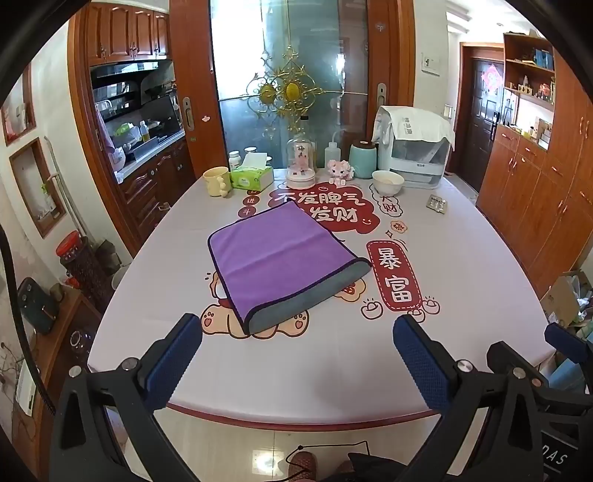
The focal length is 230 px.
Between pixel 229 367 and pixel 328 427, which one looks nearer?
pixel 328 427

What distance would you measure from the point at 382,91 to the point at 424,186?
1.371 ft

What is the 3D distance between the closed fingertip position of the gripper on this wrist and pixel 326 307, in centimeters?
30.6

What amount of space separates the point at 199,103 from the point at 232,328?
34.89 inches

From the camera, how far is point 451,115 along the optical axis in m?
2.222

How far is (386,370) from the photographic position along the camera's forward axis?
319 mm

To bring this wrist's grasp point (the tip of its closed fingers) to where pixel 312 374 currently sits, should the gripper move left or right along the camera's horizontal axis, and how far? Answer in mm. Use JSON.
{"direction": "right", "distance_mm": 28}

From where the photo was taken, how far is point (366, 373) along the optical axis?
1.051 feet

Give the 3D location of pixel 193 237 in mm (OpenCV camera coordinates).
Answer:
(-287, -39, 601)

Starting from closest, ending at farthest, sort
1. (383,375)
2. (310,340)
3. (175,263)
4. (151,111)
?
(383,375), (310,340), (175,263), (151,111)

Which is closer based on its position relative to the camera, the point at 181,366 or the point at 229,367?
the point at 181,366

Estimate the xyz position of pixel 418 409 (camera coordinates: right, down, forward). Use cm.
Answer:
(19.9, 25.4, 26.1)

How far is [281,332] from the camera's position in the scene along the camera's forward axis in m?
0.387

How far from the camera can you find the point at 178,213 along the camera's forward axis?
2.307 feet

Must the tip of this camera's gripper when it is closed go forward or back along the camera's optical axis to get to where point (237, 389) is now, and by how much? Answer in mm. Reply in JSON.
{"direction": "forward", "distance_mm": 178}

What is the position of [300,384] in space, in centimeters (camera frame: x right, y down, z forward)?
(0.8, 20.9, 31.5)

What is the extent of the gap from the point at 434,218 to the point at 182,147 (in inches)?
86.74

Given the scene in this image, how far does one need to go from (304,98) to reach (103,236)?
1.545 m

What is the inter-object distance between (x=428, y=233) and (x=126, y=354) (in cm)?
80.6

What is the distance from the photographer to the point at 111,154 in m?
1.004

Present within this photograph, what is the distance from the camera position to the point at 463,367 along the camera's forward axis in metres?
0.060

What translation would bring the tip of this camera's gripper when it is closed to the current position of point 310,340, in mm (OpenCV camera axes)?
(26, 119, 243)

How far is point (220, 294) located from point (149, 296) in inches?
7.26

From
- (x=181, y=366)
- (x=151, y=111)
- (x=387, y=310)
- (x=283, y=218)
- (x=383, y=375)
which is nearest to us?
(x=181, y=366)

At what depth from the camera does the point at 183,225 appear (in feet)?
2.123

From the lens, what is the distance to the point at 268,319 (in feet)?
1.289
